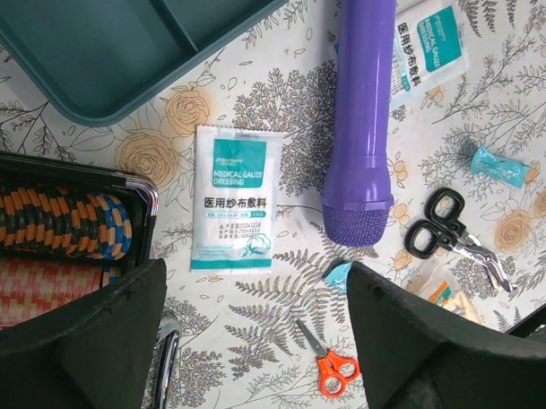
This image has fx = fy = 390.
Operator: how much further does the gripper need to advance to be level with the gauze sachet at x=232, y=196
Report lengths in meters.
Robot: 0.100 meters in the pointing direction.
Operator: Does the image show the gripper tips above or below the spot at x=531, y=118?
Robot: In the image, the gripper tips are below the spot at x=531, y=118.
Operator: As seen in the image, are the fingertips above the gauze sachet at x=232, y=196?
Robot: No.
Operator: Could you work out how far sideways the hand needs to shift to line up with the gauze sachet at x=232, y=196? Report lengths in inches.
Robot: Maybe 0.6 inches to the left.
